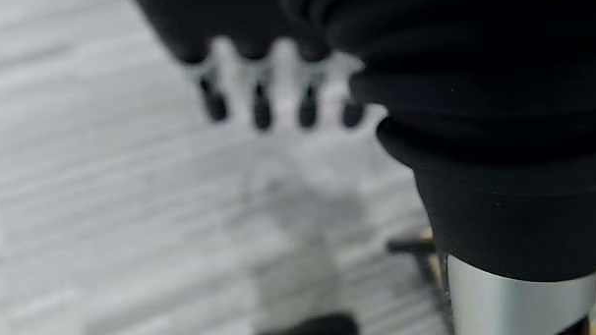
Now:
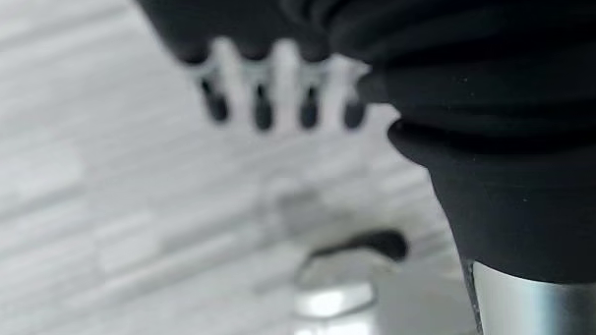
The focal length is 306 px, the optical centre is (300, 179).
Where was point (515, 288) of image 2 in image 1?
moved
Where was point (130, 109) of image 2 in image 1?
[60, 167]
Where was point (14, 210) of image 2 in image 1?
out of view
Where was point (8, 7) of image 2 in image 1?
out of view
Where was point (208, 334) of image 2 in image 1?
out of view
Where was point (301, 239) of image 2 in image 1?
[245, 319]
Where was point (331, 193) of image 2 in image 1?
[281, 265]
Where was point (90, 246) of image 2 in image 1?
[5, 327]
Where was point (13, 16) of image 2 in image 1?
out of view
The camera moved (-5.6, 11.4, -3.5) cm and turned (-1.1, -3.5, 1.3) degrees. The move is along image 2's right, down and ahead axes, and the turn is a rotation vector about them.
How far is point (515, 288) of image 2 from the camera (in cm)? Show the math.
Match in image 1: it moved, so can't triangulate
Estimated depth ≈ 11.1 cm
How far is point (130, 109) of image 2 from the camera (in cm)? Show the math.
Match in image 1: (60, 167)
Lens distortion: small
Corrected for the turn = (60, 167) rotated by (1.1, 3.5, -1.3) degrees = (88, 167)
Shift in y = 167 - 109 = 58 px
Pixels from centre = 167 - 179 = -12 px
Depth = (focal length * move down - pixels from centre * move ahead) / shift = (306 * 11.4 - (-12) * (-3.5)) / 58 = (3488.4 - 42) / 58 = 3446.4 / 58 = 59.4 cm
